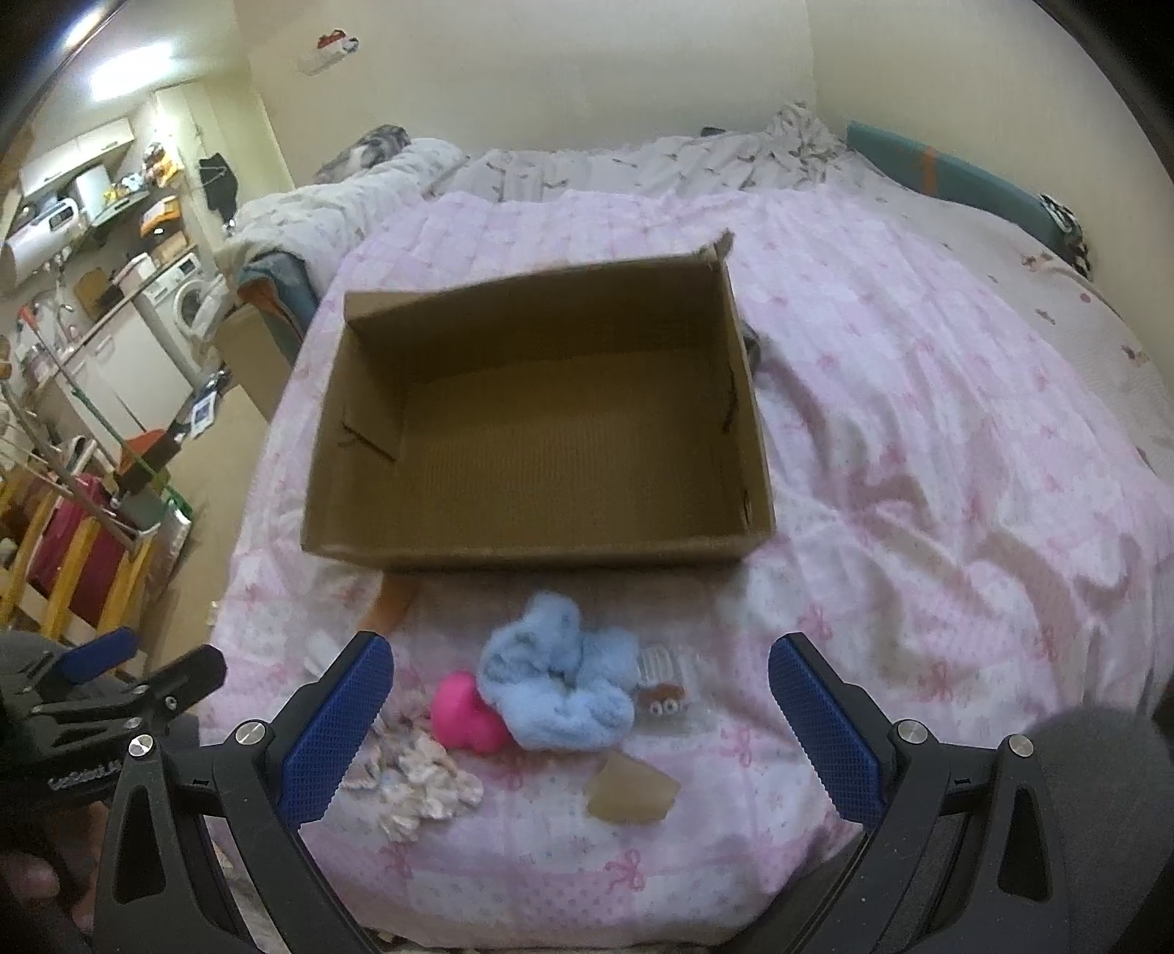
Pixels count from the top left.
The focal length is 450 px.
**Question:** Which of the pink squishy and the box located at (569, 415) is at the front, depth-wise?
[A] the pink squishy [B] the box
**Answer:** A

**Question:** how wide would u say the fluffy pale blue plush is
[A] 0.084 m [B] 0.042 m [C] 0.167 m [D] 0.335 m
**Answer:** A

